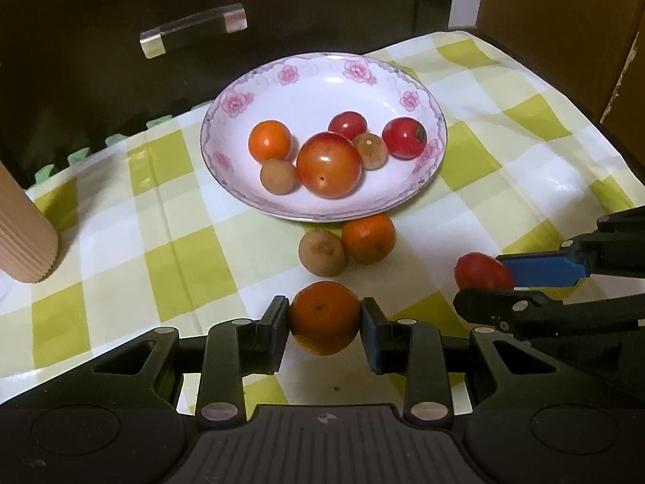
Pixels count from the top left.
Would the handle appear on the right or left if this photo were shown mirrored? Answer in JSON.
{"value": "right"}
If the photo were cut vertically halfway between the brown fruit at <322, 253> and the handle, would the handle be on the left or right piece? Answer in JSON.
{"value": "left"}
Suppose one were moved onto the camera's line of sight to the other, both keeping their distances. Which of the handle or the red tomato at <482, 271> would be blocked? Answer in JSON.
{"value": "the handle"}
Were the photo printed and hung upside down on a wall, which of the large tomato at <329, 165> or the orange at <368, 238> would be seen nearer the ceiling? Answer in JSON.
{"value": "the orange"}
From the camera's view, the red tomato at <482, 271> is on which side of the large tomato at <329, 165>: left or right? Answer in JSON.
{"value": "right"}
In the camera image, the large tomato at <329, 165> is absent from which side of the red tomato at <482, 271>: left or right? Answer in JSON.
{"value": "right"}
